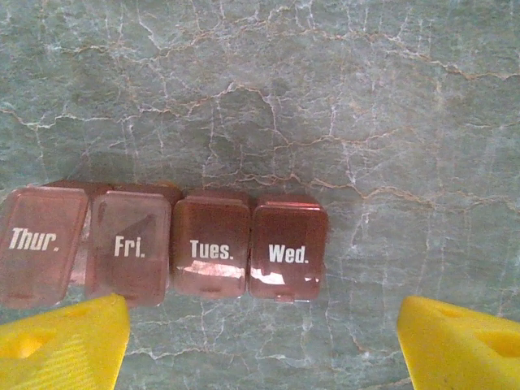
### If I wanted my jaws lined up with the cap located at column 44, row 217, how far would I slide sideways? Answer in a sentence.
The horizontal offset in the image from the tool tip to the cap located at column 44, row 217 is 7.6 centimeters to the left.

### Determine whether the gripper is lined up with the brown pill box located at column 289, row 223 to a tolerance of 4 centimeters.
yes

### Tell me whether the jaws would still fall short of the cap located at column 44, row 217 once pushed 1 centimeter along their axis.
yes

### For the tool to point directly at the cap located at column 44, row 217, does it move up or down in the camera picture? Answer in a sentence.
Seen from the hand camera, aiming at the cap located at column 44, row 217 calls for a shift up.

